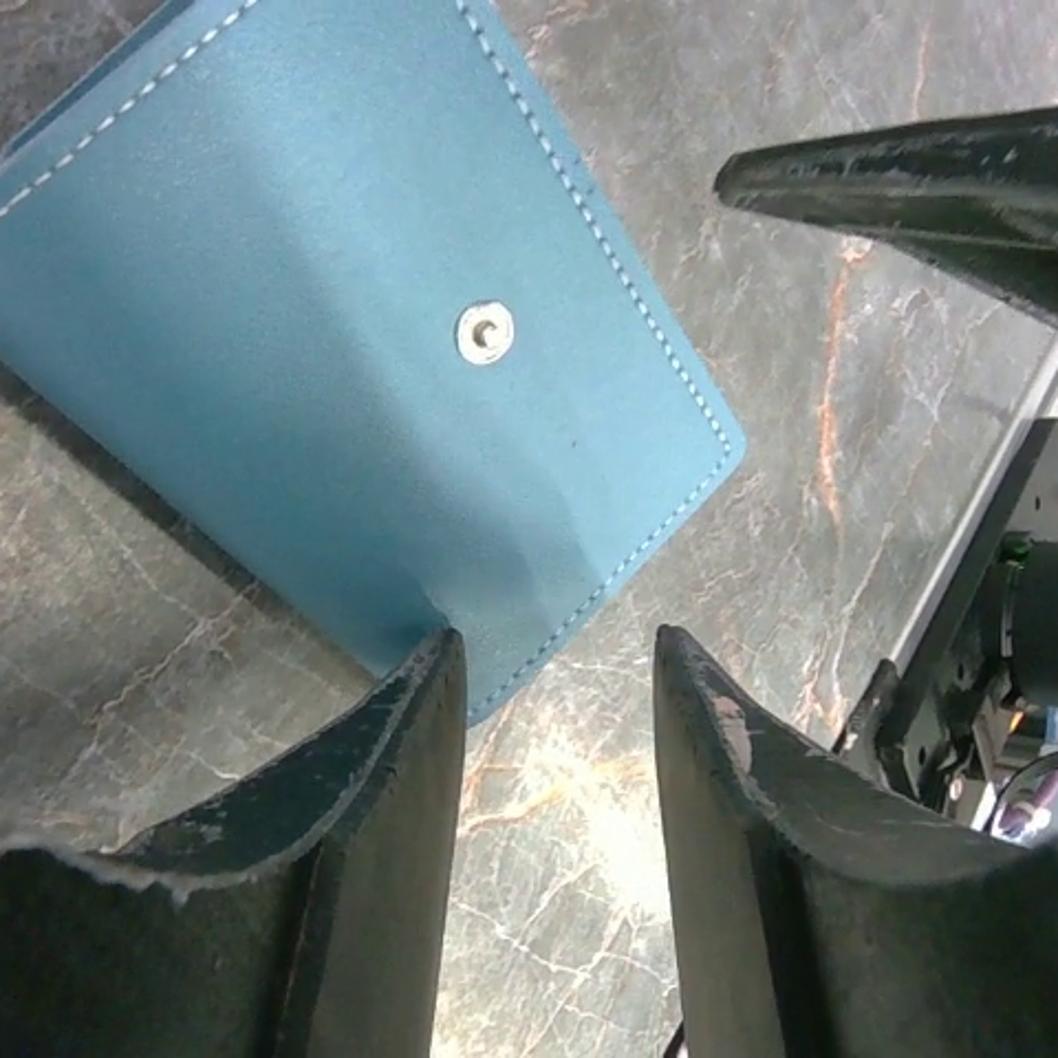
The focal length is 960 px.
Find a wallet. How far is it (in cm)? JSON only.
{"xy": [283, 254], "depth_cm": 11.6}
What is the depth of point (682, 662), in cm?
12.2
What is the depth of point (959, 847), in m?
0.067
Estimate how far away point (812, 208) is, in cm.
14.1
